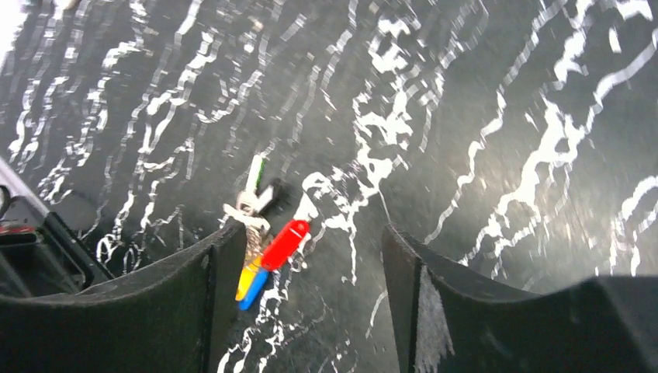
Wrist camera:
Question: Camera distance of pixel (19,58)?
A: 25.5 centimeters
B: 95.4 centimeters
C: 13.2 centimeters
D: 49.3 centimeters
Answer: D: 49.3 centimeters

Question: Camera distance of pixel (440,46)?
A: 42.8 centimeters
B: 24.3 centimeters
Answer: B: 24.3 centimeters

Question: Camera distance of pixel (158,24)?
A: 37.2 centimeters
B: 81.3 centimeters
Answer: A: 37.2 centimeters

